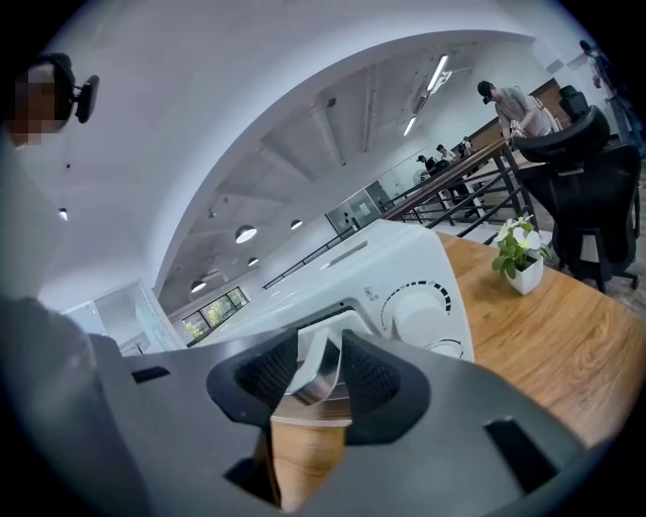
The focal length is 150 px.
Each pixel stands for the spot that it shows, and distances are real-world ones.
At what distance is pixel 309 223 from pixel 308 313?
5855mm

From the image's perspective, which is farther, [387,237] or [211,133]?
[211,133]

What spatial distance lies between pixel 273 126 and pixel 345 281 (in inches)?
61.28

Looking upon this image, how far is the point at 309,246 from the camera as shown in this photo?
5.768m

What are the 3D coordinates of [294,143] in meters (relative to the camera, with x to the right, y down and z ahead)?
(-0.678, -2.621, 3.044)

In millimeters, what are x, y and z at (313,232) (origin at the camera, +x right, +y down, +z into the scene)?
(-381, -903, 5783)

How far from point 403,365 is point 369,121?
213.30 inches

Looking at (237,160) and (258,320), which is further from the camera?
(237,160)

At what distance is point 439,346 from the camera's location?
0.101 metres

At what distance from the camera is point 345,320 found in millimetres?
119

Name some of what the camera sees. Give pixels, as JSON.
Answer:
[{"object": "handle", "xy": [321, 379]}]

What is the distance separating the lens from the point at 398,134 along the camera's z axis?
4320 millimetres

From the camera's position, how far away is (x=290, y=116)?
2240mm

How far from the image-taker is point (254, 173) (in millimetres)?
3131

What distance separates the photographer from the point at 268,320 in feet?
0.472

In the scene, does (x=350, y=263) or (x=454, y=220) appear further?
(x=454, y=220)

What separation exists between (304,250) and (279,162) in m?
3.271

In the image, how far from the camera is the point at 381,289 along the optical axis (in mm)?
106
